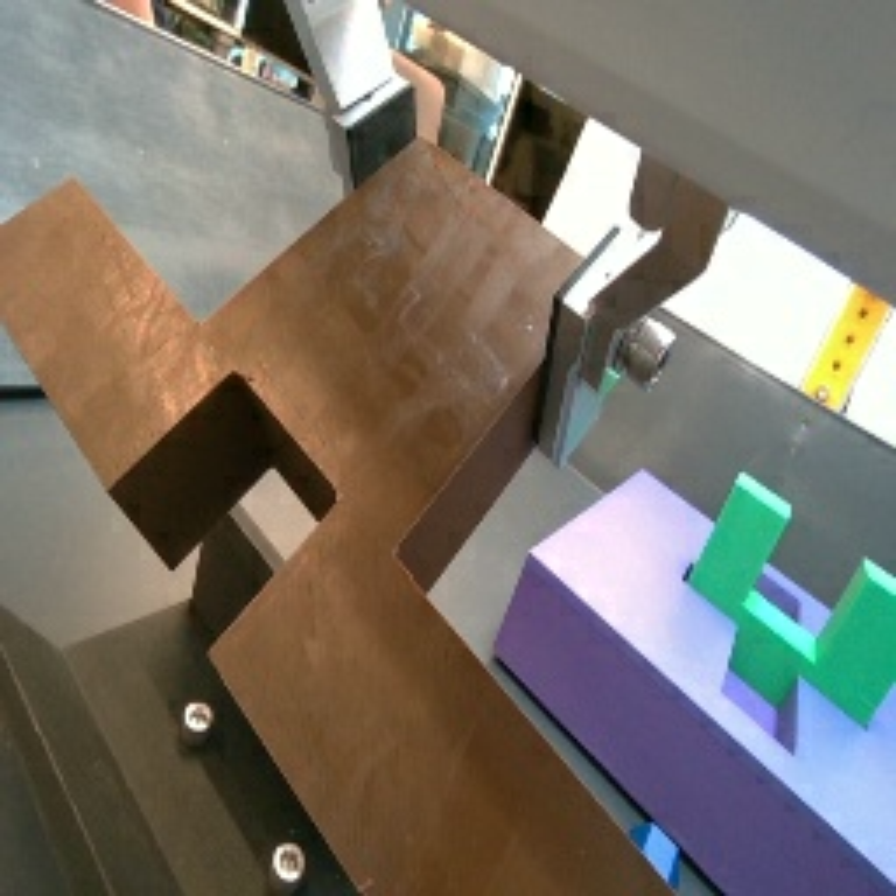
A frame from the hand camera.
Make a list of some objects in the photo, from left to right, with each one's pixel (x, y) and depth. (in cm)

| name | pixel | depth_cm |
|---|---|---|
| purple block | [603, 624] | 25.9 |
| green block | [754, 519] | 30.7 |
| green block | [771, 649] | 30.7 |
| green block | [855, 666] | 28.6 |

